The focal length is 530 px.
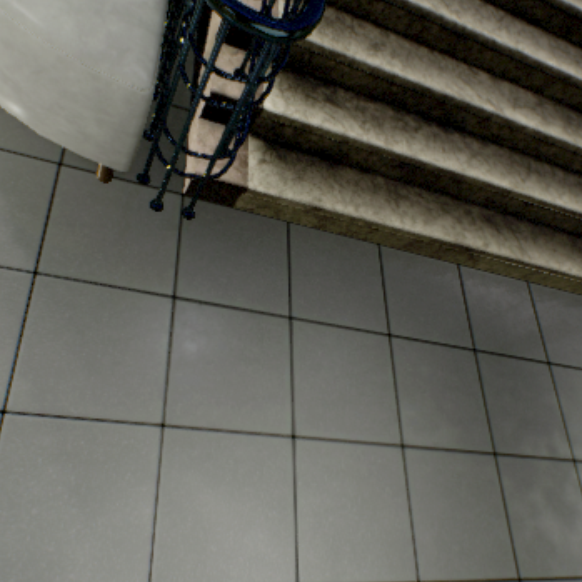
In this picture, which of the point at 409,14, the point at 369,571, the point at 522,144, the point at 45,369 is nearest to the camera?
the point at 45,369

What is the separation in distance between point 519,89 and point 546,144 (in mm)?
332

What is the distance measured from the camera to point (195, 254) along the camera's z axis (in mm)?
2208

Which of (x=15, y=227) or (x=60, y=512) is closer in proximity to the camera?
(x=60, y=512)

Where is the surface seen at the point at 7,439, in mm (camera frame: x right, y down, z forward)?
(-873, 457, 1625)

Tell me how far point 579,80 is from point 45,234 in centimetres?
277

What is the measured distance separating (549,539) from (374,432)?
3.08 feet

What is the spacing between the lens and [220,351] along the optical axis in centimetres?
206

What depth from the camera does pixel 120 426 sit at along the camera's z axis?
178 centimetres

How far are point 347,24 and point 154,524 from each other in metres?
2.24

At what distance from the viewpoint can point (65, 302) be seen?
1.89 meters

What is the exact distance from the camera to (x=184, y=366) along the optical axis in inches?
77.6

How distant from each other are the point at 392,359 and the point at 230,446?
34.2 inches

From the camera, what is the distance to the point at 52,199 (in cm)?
204

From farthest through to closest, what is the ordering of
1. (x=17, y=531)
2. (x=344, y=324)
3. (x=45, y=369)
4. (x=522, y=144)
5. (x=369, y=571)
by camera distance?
1. (x=522, y=144)
2. (x=344, y=324)
3. (x=369, y=571)
4. (x=45, y=369)
5. (x=17, y=531)

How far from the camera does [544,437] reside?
102 inches

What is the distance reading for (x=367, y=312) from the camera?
8.08 ft

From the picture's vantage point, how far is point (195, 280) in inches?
84.7

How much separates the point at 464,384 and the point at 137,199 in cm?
170

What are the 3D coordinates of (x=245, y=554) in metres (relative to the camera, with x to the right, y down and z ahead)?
(-0.15, 0.88, 1.77)

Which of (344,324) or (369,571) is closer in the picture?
(369,571)

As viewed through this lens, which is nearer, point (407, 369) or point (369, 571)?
point (369, 571)

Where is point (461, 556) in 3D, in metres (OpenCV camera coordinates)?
(0.67, 1.05, 2.11)
